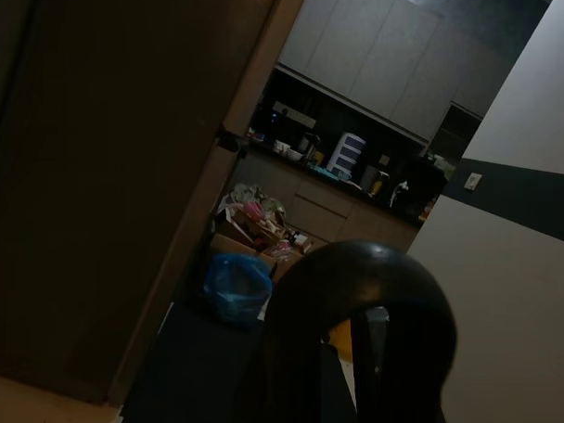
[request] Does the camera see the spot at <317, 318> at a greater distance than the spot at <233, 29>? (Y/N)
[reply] N
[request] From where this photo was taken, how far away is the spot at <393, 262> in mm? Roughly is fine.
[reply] 75 mm.
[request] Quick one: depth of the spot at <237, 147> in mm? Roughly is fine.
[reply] 991 mm from the camera.
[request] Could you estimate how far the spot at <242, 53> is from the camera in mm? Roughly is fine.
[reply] About 945 mm from the camera.
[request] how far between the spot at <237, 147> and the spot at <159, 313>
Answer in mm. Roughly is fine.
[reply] About 509 mm apart.
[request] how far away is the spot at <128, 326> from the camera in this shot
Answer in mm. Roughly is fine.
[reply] Roughly 1056 mm from the viewpoint.
